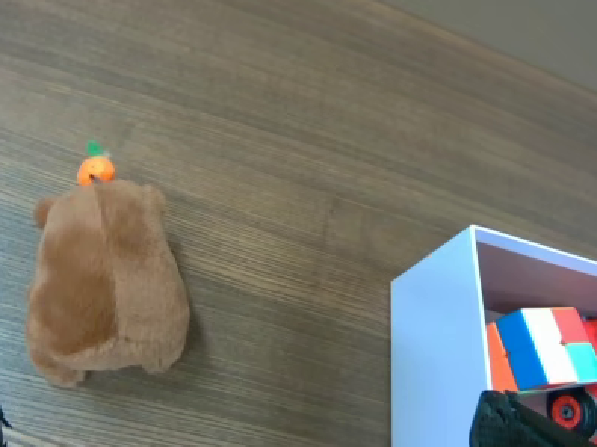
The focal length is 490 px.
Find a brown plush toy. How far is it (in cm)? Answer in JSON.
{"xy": [109, 301], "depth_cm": 21.8}
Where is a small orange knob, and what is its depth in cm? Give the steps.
Location: (95, 171)
Endpoints: (77, 173), (113, 166)
Apparent size = √((113 - 77)² + (173 - 166)²) = 37 px
Real size ≈ 2.1 cm
Depth = focal length × real size / apparent size = 490 × 2.1 / 37 = 27.8 cm
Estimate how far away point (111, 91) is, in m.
0.377
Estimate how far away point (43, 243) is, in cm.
23.3
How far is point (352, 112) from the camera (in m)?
0.438
